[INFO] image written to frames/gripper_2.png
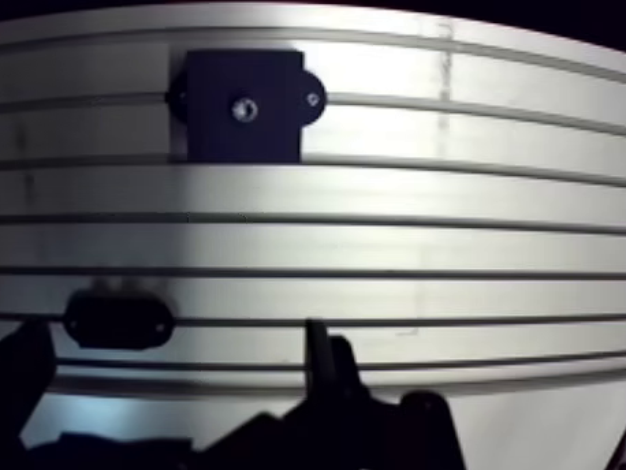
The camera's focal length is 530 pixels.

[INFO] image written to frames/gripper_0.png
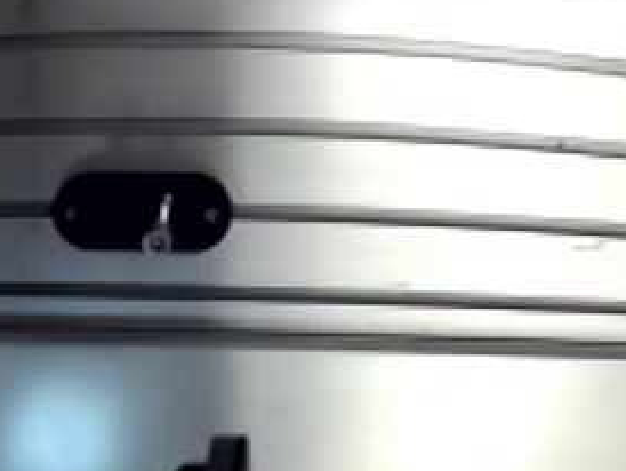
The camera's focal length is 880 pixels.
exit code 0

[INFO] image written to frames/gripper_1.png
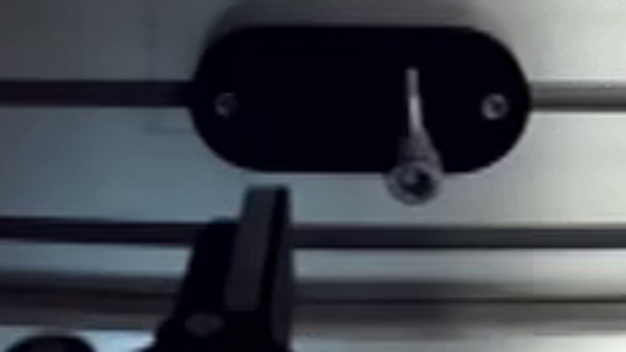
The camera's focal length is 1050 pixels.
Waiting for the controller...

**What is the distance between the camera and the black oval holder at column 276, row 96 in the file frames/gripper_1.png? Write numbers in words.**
thirty-two centimetres

